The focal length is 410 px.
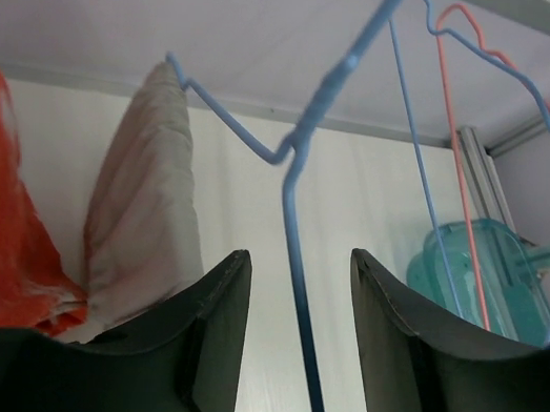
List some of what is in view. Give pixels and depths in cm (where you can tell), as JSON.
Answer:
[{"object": "blue hanger", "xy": [289, 181]}, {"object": "orange hanger", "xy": [460, 165]}, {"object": "grey trousers", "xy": [144, 196], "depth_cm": 26.6}]

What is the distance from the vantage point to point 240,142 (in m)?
0.630

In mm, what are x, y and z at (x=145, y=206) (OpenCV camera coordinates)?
(-81, 0, 263)

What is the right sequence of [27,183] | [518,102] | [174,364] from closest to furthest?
1. [174,364]
2. [27,183]
3. [518,102]

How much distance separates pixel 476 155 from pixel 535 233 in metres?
0.211

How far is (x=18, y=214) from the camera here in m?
0.329

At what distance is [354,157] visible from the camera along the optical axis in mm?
722

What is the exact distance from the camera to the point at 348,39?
564 mm

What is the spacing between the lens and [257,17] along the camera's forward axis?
0.509 metres

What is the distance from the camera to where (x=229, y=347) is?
0.365 ft

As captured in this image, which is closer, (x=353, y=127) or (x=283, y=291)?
(x=283, y=291)

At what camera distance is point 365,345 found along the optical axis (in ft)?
0.391

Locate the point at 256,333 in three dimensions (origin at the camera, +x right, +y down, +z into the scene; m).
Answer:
(-0.024, 0.164, 0.529)

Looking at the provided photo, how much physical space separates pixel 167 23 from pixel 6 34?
0.603ft

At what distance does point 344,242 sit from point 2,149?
0.470 meters

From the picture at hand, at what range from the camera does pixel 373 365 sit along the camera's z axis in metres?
0.105

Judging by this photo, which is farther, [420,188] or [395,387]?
[420,188]

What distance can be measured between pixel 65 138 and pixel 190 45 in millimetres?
196
